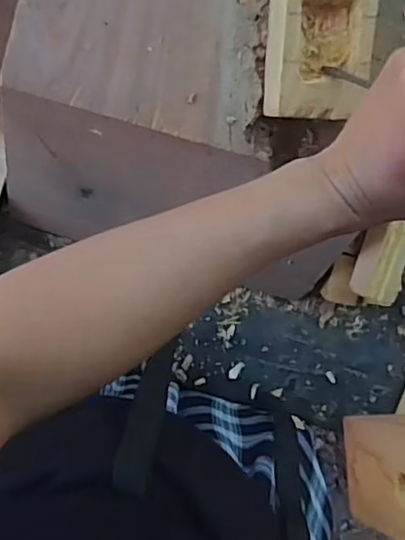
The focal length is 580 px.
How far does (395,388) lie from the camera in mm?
670

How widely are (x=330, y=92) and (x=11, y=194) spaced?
32.5 cm

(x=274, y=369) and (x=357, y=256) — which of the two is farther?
(x=274, y=369)

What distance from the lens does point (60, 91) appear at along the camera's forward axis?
0.429 m

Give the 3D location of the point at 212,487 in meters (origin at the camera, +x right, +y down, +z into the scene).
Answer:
(0.005, 0.137, 0.406)

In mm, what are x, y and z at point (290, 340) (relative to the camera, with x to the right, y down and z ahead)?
(95, 72, 658)

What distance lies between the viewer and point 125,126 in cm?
44.7

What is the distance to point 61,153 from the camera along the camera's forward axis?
491 millimetres

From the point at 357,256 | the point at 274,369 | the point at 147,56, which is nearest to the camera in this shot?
the point at 147,56

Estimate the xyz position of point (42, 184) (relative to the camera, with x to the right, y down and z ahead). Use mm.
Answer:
(-150, -82, 534)

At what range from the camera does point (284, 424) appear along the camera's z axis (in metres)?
0.569

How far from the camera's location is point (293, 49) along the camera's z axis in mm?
387

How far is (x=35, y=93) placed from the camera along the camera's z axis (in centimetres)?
42.8

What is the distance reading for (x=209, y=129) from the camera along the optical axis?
0.440 metres

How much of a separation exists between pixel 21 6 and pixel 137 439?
1.040 feet

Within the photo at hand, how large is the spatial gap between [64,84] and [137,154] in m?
0.084

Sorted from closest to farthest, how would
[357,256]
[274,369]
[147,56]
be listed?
1. [147,56]
2. [357,256]
3. [274,369]

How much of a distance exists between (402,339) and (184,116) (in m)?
0.373

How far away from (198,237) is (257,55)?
0.214 m

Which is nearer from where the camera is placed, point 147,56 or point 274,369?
point 147,56

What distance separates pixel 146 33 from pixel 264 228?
0.720ft

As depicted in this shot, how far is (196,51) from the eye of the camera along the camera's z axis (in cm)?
42.5
